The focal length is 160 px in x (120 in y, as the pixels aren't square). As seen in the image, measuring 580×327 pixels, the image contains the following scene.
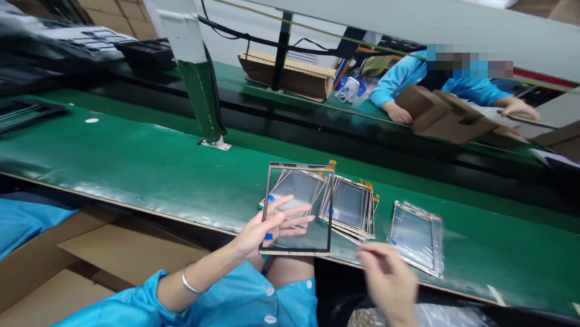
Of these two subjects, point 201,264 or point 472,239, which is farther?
point 472,239

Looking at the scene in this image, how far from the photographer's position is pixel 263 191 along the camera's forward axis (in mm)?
446

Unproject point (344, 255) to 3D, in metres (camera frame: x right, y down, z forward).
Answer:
(0.125, 0.285, 0.364)

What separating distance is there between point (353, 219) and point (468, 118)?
0.99 meters

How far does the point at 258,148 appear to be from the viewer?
1.906 ft

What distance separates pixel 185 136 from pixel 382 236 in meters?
0.73

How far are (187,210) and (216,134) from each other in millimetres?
286

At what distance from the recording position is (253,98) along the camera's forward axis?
1.12 m

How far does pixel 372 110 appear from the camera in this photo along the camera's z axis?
1089 mm

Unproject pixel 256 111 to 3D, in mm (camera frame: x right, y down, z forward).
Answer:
(-161, -331, 755)

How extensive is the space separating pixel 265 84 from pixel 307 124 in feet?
1.59

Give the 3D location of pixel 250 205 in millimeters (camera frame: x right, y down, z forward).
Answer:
(-105, 146, 403)

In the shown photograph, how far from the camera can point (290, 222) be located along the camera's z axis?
0.27 m

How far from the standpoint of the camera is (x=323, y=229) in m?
0.39

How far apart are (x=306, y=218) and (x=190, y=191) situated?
12.39 inches

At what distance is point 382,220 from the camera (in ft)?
1.53

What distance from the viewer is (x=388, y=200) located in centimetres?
53.0

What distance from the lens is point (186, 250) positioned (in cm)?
64.7

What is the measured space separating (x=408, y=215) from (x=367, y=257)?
377 mm
